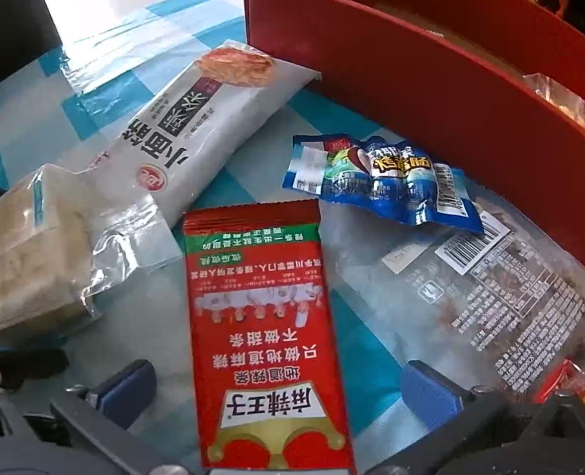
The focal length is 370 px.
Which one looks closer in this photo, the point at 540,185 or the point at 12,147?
the point at 540,185

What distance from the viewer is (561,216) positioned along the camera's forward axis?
0.157m

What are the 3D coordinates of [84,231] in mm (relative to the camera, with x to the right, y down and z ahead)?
(-89, -4, 145)

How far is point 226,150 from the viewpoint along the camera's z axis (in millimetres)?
177

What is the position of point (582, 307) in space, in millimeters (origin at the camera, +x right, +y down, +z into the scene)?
(119, 25, 118)

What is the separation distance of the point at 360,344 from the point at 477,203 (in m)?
0.088

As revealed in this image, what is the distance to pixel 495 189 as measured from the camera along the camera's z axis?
0.584ft

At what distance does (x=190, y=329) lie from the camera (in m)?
0.140

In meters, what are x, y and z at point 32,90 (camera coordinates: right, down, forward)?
(-0.199, -0.122, 0.226)

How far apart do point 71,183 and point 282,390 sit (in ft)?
0.427

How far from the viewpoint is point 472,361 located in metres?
0.126

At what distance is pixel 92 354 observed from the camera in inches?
5.49

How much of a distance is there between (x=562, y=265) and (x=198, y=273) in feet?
0.603

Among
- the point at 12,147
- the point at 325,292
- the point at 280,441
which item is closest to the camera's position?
the point at 280,441

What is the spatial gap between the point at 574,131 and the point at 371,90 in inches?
4.11

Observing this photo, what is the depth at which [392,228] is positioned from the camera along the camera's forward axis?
16.7cm

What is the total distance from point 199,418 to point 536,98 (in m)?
0.188

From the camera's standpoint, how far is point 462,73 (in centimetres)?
14.4

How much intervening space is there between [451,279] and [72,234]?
0.528 feet

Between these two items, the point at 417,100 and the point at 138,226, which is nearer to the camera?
the point at 138,226

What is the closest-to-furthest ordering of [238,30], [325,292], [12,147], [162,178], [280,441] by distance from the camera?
[280,441] → [325,292] → [162,178] → [12,147] → [238,30]

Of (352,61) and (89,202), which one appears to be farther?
(352,61)

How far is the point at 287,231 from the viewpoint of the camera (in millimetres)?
155
